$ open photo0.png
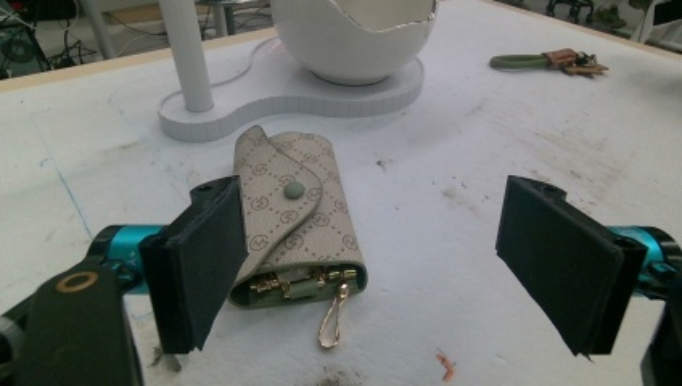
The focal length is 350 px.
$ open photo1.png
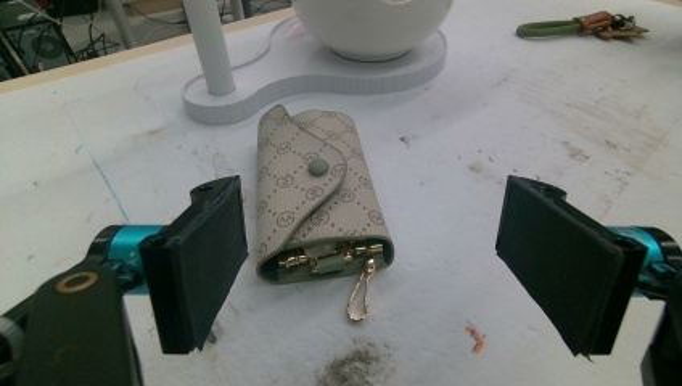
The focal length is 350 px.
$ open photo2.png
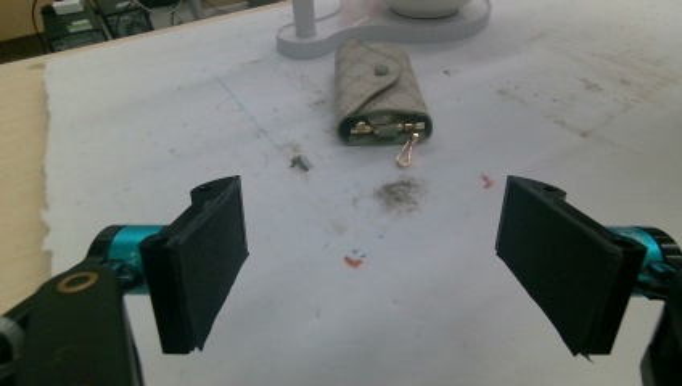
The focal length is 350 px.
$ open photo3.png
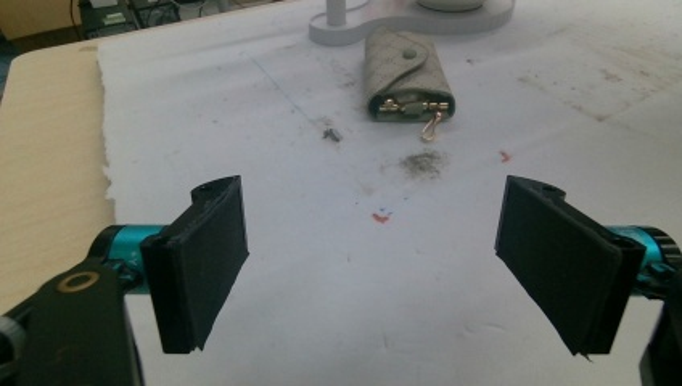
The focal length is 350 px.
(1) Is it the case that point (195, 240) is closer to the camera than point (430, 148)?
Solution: Yes
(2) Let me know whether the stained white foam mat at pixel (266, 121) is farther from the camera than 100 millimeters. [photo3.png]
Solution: Yes
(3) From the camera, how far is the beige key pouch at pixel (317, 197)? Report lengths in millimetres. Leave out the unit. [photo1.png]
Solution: 162
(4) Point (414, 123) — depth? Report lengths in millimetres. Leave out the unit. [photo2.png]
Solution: 232
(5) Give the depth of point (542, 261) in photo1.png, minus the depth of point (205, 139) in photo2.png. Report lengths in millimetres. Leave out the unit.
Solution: -160
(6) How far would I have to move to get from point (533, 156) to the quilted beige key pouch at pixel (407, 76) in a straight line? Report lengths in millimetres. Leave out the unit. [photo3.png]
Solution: 100
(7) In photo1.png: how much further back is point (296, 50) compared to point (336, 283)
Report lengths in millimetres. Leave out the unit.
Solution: 146
